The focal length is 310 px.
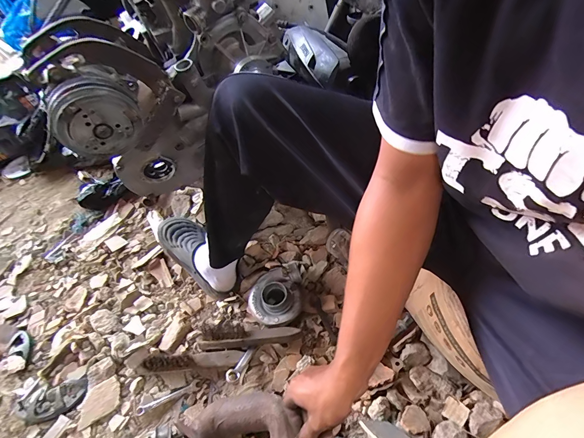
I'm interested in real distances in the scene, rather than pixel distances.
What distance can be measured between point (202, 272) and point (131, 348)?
0.719ft

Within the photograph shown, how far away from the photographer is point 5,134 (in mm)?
1117

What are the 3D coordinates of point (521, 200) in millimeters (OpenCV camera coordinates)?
(181, -15, 246)

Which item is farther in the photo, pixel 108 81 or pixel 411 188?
pixel 108 81

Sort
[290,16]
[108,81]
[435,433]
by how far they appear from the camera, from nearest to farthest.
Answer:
[108,81]
[435,433]
[290,16]

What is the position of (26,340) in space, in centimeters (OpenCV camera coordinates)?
(-63.2, 28.9, 74.2)

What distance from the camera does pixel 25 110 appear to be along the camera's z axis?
1111 mm

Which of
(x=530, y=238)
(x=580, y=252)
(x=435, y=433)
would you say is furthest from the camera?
(x=435, y=433)

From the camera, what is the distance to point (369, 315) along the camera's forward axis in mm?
360

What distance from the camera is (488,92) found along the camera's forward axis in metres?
0.221

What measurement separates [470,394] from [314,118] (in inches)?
22.00

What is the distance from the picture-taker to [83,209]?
98.8 cm

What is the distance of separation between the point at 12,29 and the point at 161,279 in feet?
3.216

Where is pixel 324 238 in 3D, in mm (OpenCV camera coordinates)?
(90, 52, 851)

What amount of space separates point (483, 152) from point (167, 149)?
612 mm

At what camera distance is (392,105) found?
29.4 centimetres

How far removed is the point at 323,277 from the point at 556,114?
0.631 m

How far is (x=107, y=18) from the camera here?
0.933 meters

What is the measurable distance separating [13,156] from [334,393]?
136.8cm

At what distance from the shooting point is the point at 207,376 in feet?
2.200

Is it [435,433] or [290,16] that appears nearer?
[435,433]

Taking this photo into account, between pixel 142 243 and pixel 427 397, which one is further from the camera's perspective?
pixel 142 243

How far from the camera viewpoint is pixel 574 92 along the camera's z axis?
0.171 meters
